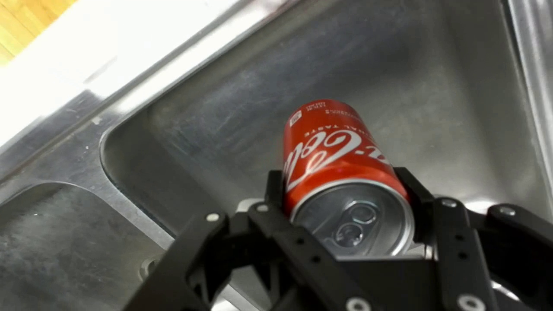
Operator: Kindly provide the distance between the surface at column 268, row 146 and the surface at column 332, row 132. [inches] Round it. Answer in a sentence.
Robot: The 3D distance between the surface at column 268, row 146 and the surface at column 332, row 132 comes to 11 in.
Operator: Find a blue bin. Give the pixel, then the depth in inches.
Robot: This image doesn't seem to have a blue bin in it.
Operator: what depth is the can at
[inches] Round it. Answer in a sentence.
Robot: The z-distance from the camera to the can is 6 in.
